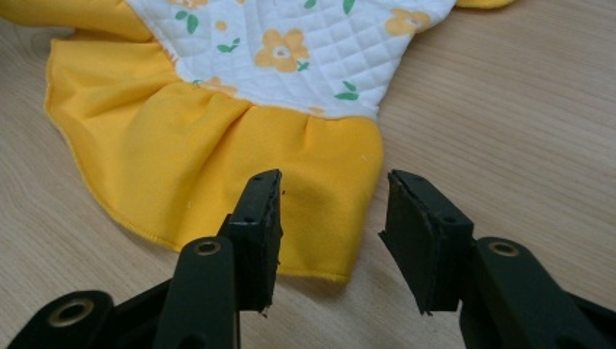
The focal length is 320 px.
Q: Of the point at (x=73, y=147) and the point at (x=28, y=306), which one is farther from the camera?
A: the point at (x=73, y=147)
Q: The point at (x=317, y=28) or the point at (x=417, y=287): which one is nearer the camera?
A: the point at (x=417, y=287)
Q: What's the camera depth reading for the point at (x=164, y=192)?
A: 5 in
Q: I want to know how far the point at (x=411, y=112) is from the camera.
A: 7 in
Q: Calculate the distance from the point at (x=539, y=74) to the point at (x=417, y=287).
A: 6 in
